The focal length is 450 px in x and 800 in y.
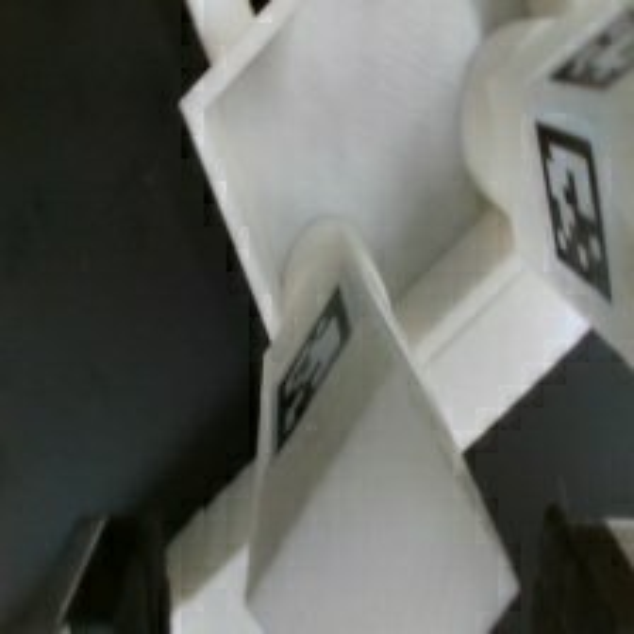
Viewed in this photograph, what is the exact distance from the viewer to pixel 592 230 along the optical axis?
3.67 inches

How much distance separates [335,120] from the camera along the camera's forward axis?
0.147m

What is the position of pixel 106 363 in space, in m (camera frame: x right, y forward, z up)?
(-0.074, 0.154, -0.010)

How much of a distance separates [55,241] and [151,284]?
0.100ft

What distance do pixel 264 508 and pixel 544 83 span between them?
0.266ft

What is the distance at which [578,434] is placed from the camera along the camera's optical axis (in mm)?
176

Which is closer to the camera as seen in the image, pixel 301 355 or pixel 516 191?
pixel 301 355

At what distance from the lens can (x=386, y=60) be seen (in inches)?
5.71

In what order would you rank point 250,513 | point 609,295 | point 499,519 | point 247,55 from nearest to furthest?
point 609,295, point 247,55, point 250,513, point 499,519

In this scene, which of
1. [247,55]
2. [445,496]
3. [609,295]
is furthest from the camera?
[247,55]

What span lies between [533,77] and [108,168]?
124 mm

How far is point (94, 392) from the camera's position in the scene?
155 mm

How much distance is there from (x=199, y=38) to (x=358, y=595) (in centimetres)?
10.9

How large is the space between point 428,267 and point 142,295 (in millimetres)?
99

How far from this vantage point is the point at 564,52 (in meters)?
0.105

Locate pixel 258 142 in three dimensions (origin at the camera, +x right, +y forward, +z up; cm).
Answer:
(-2.0, 14.6, 3.1)

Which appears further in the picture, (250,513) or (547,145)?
(250,513)

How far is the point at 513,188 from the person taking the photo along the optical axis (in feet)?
0.409

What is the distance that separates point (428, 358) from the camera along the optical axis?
137 mm

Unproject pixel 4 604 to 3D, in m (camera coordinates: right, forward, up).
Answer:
(-0.118, 0.166, -0.061)

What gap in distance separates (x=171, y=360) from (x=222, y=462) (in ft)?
0.092

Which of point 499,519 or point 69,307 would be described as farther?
point 499,519

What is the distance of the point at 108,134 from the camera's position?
14.1 centimetres
